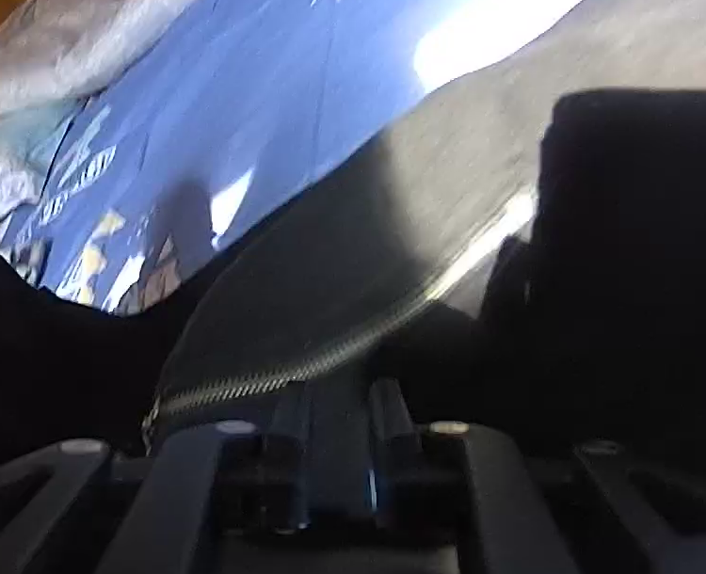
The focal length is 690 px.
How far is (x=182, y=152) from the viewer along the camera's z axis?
575mm

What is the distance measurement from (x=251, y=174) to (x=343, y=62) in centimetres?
9.5

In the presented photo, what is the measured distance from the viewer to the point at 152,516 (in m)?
0.071

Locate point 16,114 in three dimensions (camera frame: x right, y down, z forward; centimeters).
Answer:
(-58.4, -29.1, 109.4)

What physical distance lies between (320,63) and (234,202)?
116mm

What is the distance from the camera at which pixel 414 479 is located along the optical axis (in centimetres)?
9.1

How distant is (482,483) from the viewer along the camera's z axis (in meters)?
0.080

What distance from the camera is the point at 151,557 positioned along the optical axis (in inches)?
2.53

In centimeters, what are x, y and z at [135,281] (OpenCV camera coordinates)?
(-15.7, -0.2, 49.2)

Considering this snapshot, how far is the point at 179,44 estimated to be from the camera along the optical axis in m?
0.821

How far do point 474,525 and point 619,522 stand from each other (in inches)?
0.64

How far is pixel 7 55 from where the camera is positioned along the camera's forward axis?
1222mm

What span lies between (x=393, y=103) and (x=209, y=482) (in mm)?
313

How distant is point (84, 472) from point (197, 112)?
1.867ft

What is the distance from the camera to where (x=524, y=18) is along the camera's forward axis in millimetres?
321

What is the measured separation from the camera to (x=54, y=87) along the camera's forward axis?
41.92 inches

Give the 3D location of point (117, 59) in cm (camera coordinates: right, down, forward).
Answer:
(-36.2, -34.5, 99.6)

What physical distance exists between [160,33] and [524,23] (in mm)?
769
